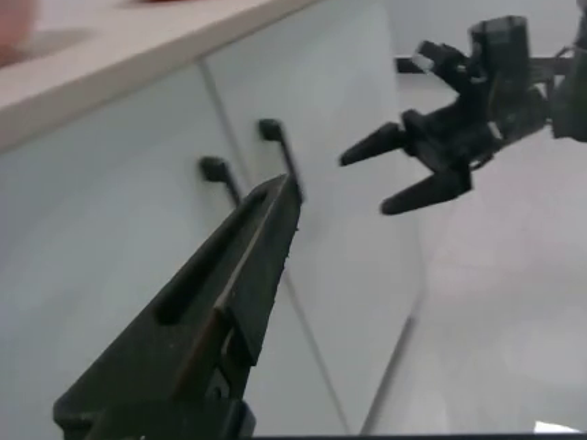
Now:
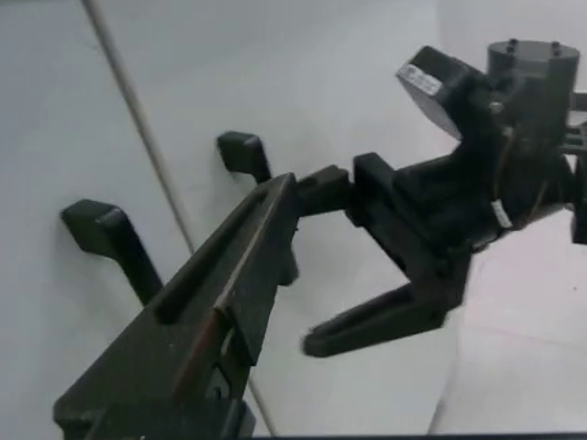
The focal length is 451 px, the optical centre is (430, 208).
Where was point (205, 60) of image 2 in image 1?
[250, 78]
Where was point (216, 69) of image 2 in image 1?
[255, 82]
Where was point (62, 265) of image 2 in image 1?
[197, 189]
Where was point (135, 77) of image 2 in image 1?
[221, 92]
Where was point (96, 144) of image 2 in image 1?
[207, 128]
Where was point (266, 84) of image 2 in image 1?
[281, 86]
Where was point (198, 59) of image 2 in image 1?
[247, 78]
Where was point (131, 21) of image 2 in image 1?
[218, 64]
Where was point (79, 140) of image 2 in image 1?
[201, 127]
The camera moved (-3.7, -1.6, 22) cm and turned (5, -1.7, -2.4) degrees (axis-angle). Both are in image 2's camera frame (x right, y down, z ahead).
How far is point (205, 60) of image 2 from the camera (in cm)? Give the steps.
Match in image 1: (250, 78)
Lens distortion: small
Corrected for the turn = (250, 78) rotated by (-5, 1.7, 2.4) degrees = (274, 114)
Parallax in x = 274 - 205 = 69 px
Pixels from centre = 274 - 430 = -156 px
Depth = (focal length * move right - pixels from centre * move ahead) / parallax = (451 * (-3.7) - (-156) * 22) / 69 = (-1668.7 - (-3432)) / 69 = 1763.3 / 69 = 25.6 cm
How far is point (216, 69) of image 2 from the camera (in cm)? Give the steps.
Match in image 1: (255, 82)
Lens distortion: small
Corrected for the turn = (255, 82) rotated by (-5, 1.7, 2.4) degrees = (278, 118)
Parallax in x = 278 - 216 = 62 px
Pixels from centre = 278 - 430 = -152 px
Depth = (focal length * move right - pixels from centre * move ahead) / parallax = (451 * (-3.7) - (-152) * 22) / 62 = (-1668.7 - (-3344)) / 62 = 1675.3 / 62 = 27.0 cm
